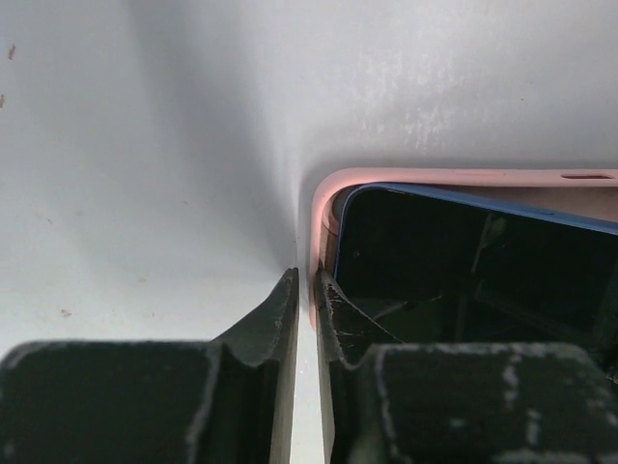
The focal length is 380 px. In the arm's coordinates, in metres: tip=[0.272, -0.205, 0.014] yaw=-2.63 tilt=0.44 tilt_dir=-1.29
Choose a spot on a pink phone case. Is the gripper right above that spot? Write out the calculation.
Pink phone case: at (580, 192)
Going straight down, the gripper lands at: (304, 277)
Error right in the picture: about 0.103 m
Error up in the picture: about 0.033 m
Picture right, in the arm's axes = (cos(yaw), sin(yaw)) = (cos(-2.63), sin(-2.63)) = (-0.872, -0.490)
Picture up, in the arm's axes = (-sin(yaw), cos(yaw)) = (0.490, -0.872)
Move = error right * picture right + error up * picture up = 0.103 * (-0.872, -0.490) + 0.033 * (0.490, -0.872) = (-0.074, -0.079) m
Target = tip + move = (0.272, -0.205) + (-0.074, -0.079) = (0.198, -0.284) m
Length of the move = sqrt((-0.074)^2 + (-0.079)^2) = 0.108 m
Lined up (within 0.02 m)? 0.108 >= 0.02, so no
